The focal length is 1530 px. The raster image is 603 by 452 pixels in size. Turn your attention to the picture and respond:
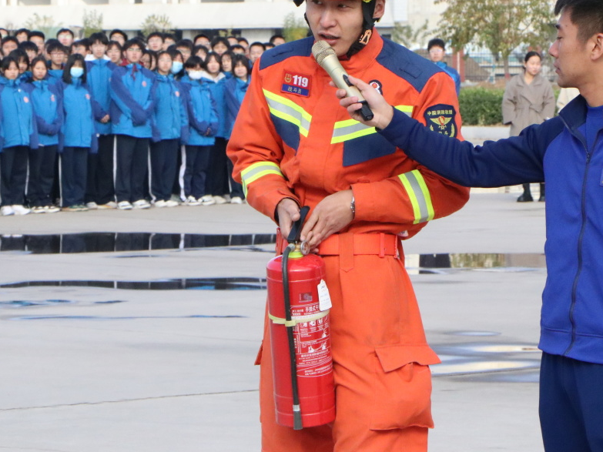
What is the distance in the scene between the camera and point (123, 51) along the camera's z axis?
20.6 m

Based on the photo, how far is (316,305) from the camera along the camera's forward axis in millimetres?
4137

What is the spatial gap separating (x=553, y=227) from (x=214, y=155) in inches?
698

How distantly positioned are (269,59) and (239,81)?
674 inches

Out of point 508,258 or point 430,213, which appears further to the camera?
point 508,258

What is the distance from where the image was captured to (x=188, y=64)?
21307 millimetres

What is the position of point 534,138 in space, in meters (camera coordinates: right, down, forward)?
(0.66, -0.25, 4.34)

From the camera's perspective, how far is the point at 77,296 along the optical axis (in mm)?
11883

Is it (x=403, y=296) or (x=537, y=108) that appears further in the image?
(x=537, y=108)

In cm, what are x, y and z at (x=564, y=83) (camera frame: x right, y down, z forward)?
(73, -39, 420)

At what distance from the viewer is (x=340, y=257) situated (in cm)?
426

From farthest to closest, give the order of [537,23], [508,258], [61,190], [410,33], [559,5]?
[410,33] → [537,23] → [61,190] → [508,258] → [559,5]

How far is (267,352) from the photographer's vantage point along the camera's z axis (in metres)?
4.40

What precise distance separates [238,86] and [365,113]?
17.3 m

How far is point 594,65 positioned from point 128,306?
296 inches

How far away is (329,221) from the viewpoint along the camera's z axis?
4.18 m

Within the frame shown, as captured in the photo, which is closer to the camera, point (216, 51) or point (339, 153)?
point (339, 153)

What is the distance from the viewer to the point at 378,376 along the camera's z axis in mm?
4226

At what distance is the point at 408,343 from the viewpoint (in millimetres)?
4309

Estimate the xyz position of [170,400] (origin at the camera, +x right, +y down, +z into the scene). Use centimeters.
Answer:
(-67, 89, 787)

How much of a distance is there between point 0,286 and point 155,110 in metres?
8.46

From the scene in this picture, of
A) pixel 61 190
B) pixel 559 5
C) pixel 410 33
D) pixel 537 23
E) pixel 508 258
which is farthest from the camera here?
pixel 410 33

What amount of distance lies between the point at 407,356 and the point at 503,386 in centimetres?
404
